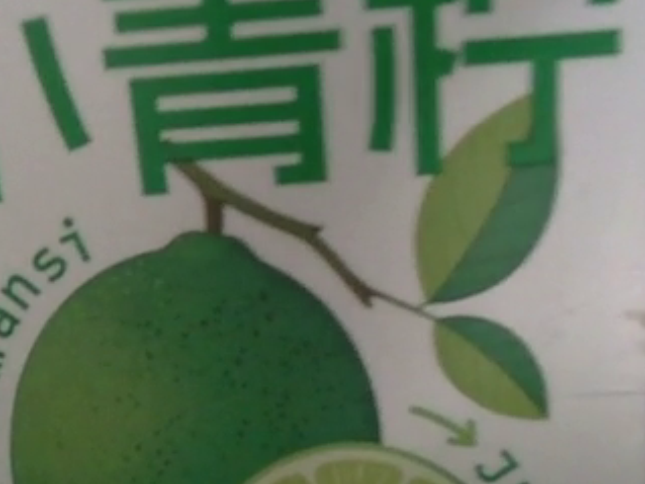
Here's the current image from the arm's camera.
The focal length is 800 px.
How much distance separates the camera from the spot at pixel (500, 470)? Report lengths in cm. 5.8 cm.
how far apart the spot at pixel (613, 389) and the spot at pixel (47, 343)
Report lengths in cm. 4.1 cm.
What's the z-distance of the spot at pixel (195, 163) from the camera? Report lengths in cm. 5.5 cm.
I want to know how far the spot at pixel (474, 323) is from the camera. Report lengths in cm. 5.7 cm.
